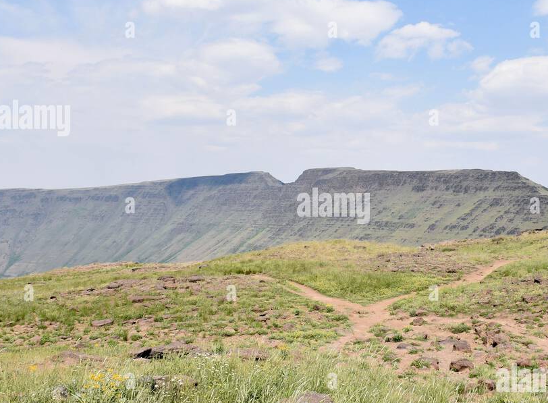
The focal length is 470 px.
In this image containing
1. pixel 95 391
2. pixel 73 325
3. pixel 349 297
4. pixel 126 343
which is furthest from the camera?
pixel 349 297

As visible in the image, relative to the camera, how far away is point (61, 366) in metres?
11.9

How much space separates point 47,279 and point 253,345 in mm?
41363

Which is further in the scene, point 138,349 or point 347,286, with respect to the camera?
point 347,286

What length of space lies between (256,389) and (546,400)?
725 centimetres

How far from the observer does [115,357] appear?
13.4 m

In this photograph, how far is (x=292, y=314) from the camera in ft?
82.3

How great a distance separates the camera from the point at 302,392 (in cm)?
700

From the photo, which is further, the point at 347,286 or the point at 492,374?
the point at 347,286

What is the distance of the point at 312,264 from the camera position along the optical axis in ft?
136

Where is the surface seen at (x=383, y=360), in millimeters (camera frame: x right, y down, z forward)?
(3779, 5483, 15433)

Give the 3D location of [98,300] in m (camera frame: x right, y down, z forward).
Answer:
(-10.29, 5.99, 28.99)

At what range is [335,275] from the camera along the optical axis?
36360 millimetres

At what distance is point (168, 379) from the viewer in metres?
8.17

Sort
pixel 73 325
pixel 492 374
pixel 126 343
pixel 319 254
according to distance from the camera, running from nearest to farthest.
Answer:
1. pixel 492 374
2. pixel 126 343
3. pixel 73 325
4. pixel 319 254

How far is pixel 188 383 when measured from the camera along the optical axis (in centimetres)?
799

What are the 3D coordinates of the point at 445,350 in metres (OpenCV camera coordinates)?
(6.57, 5.72, 16.88)

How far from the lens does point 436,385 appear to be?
10159 mm

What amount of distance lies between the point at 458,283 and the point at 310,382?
2837 centimetres

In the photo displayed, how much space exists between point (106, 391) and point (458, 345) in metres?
14.0

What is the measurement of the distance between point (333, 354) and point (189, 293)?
1822 centimetres

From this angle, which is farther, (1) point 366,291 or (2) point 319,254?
(2) point 319,254

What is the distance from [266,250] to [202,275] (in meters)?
29.5
